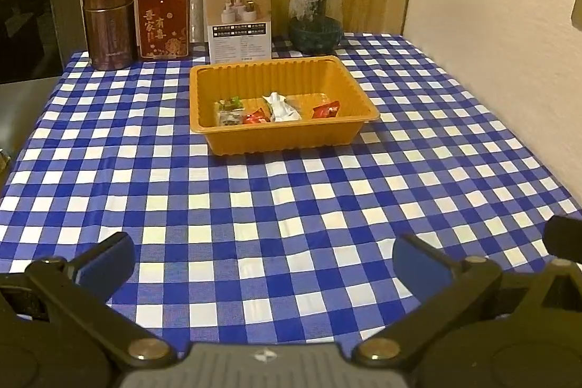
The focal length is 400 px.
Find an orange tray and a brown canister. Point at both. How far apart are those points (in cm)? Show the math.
Orange tray: at (282, 138), depth ≈ 57.6 cm
Brown canister: at (110, 19), depth ≈ 74.5 cm
Gap across the image ≈ 42.3 cm
Depth gap = 74.5 - 57.6 = 16.9 cm
Distance = √(gap across the image² + depth gap²) = √(42.3² + 16.9²) = 45.6 cm
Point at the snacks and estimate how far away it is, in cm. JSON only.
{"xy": [274, 111], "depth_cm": 64.1}
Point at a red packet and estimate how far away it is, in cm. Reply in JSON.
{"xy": [163, 21], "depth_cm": 79.0}
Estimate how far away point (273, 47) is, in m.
0.91
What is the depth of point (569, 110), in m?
0.50
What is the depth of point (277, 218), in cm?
48.4
